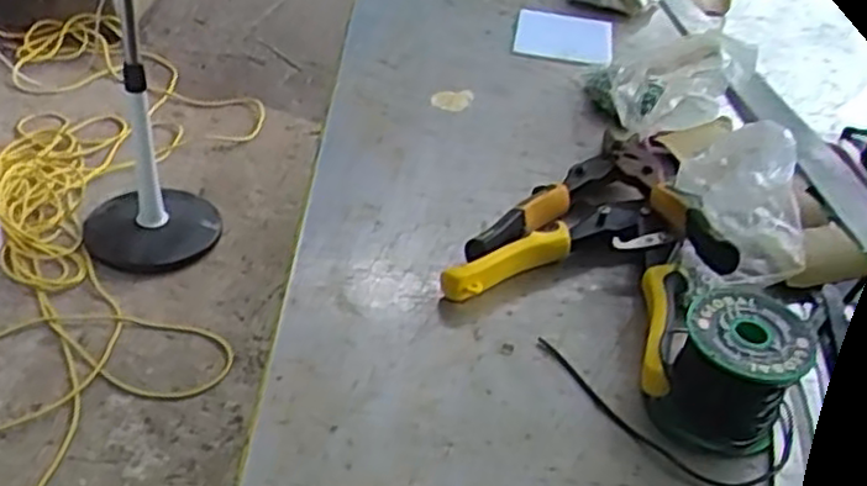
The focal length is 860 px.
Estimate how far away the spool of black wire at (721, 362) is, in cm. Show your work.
Endpoints: (768, 295), (700, 449)
True span ≈ 9.6 cm
Apparent span = √((768 − 700)² + (449 − 295)²) = 168 px
Distance = focal length × true span ÷ apparent span = 860 × 9.6 ÷ 168 = 49.1 cm
